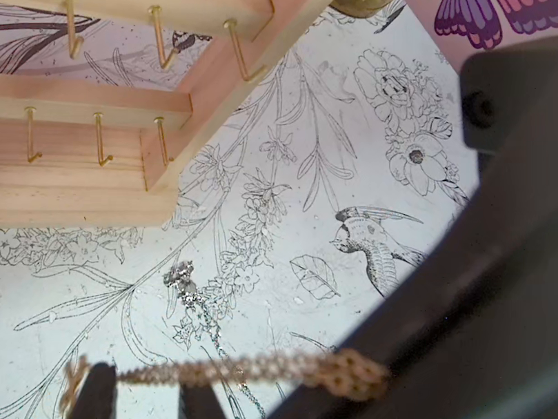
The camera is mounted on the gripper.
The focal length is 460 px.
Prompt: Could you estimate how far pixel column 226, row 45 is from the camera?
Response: It's roughly 25 cm from the lens.

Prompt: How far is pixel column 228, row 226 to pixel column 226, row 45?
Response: It comes to 17 cm.

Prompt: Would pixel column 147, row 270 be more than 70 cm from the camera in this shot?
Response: Nope.

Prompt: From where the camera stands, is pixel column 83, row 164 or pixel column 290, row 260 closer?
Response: Pixel column 83, row 164 is nearer.

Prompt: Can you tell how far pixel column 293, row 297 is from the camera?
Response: 40 cm.

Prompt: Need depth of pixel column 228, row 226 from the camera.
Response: Looks like 39 cm.

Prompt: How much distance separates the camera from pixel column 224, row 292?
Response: Its depth is about 37 cm.

